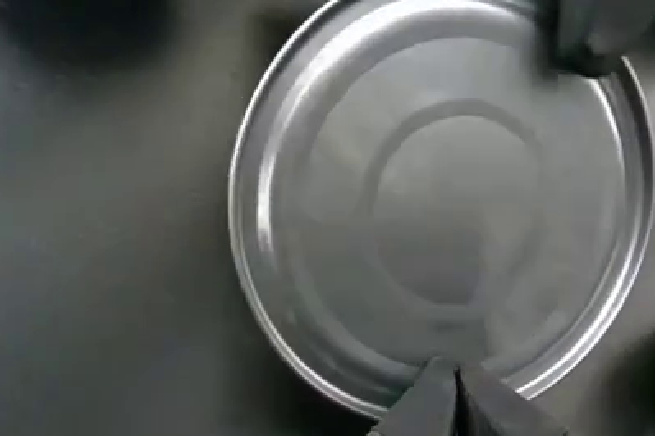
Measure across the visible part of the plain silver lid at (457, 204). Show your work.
Physical size ≈ 9.0 cm
Opposite edges: (230, 204), (650, 204)
Size in pixels = 650 − 230 = 420 px
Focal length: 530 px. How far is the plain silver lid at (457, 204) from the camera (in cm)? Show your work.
Distance from the camera = focal length × physical size ÷ size in pixels = 530 × 9.0 ÷ 420 = 11.4 cm
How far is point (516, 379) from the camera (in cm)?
11.4
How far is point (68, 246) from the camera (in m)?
0.122
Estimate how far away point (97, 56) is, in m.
0.145
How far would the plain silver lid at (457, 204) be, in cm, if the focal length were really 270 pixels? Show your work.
Distance from the camera = focal length × physical size ÷ size in pixels = 270 × 9.0 ÷ 420 = 5.8 cm
